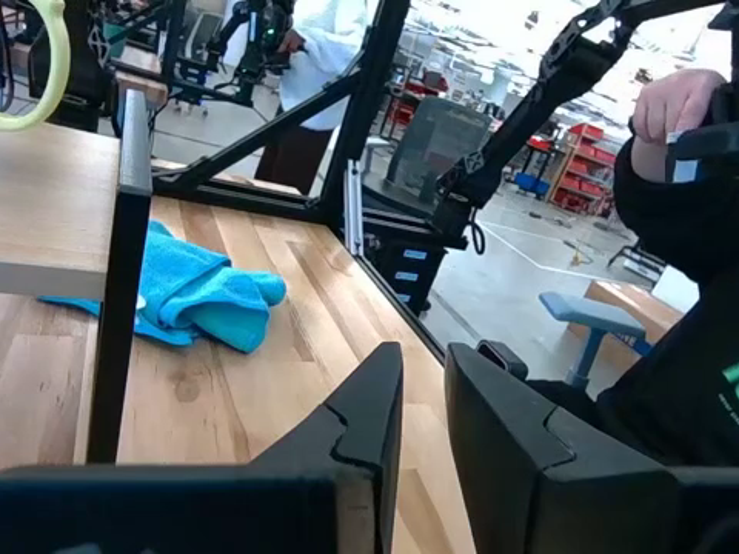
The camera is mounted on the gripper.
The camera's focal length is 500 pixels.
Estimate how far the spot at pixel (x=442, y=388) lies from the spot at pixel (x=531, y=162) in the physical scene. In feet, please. 15.4
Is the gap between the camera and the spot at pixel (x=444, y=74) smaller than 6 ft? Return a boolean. False
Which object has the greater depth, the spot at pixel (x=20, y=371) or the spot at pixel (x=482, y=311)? spot at pixel (x=482, y=311)
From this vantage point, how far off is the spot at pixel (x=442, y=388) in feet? 1.5
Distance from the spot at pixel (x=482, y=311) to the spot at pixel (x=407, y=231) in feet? 7.0
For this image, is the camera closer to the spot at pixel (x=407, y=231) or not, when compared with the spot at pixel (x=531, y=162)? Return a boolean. True
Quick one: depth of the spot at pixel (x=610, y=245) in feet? 14.3
